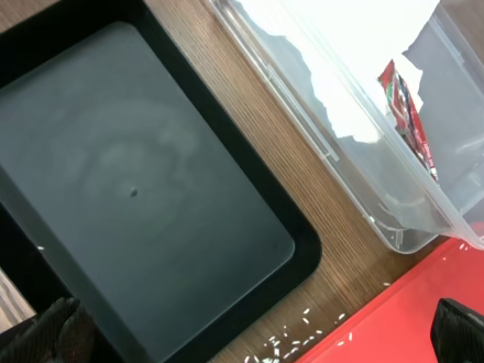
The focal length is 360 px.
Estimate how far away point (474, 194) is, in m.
0.335
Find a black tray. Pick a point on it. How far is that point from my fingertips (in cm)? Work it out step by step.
Where the fingertips would meet: pixel (259, 317), depth ≈ 9.5 cm
Black tray: pixel (59, 144), depth ≈ 28.2 cm
Forward = object depth − fingertip depth = 28.2 − 9.5 = 18.7 cm
Right of the fingertips ≈ -16.0 cm
Down from the fingertips ≈ -7.1 cm
Distance = √(forward² + right² + down²) = √(18.7² + (-16.0)² + (-7.1)²) = 25.6 cm
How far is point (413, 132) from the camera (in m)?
0.279
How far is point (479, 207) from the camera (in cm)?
32.2
